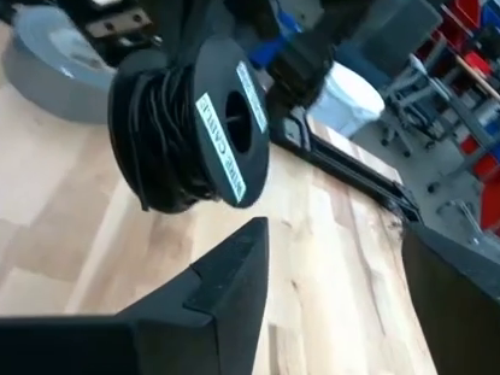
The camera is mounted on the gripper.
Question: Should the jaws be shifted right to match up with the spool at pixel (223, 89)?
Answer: No

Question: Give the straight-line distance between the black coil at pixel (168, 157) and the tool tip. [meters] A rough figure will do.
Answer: About 0.06 meters

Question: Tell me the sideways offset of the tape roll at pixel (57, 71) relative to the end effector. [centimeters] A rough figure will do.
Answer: Left 24 centimeters

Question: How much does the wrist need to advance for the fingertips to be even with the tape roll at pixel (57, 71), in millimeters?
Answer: About 279 millimeters

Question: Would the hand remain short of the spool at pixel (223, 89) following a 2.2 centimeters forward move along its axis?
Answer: Yes

